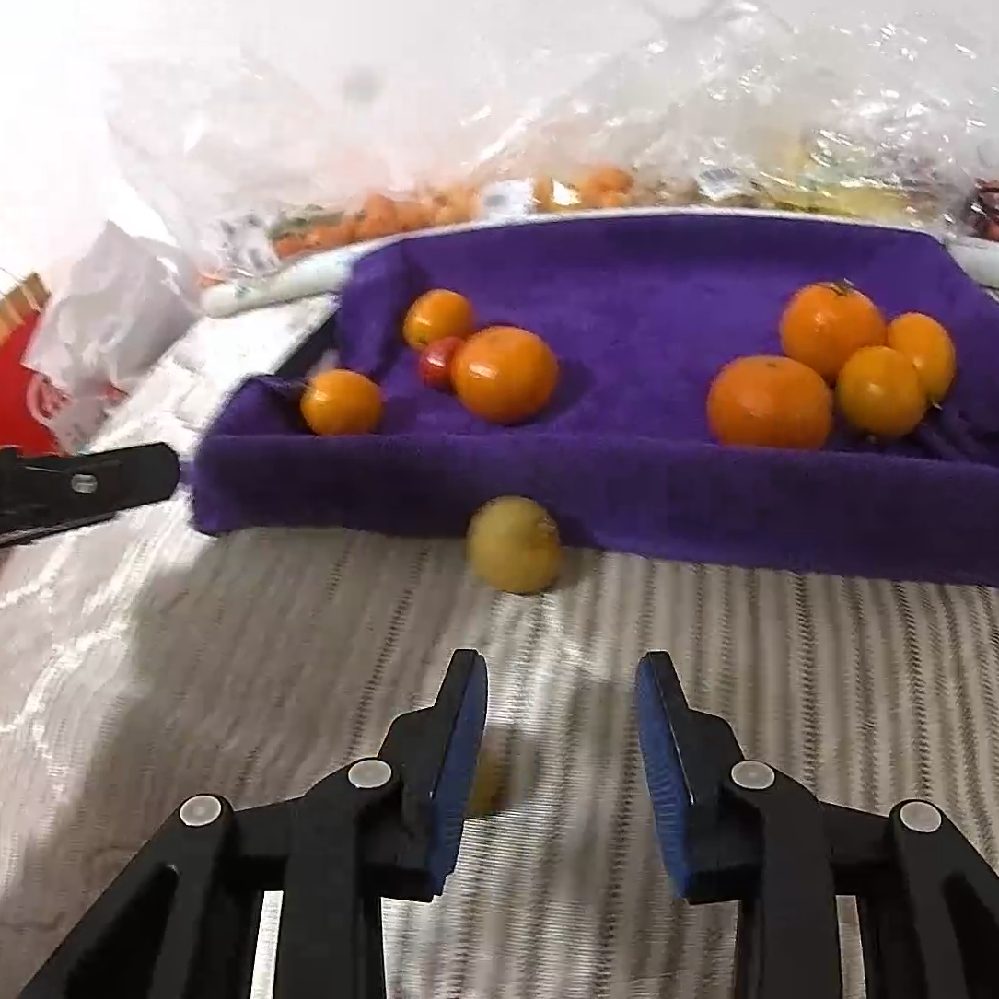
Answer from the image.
**I'd like the distance from the camera to the purple towel. In centimeters, please. Format: JSON**
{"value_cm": 12.6}

**Edge to edge, how wide is the pale yellow fruit at x=511, y=534? In centimeters, please. Format: JSON**
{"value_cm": 2.8}

**Depth reading at the pale yellow fruit at x=511, y=534? In centimeters, please. Format: JSON**
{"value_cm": 16.3}

**What is the distance between the pale yellow fruit at x=511, y=534 and the purple towel at x=997, y=493, measured point to point? In centimeters, please. Format: JSON**
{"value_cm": 14.3}

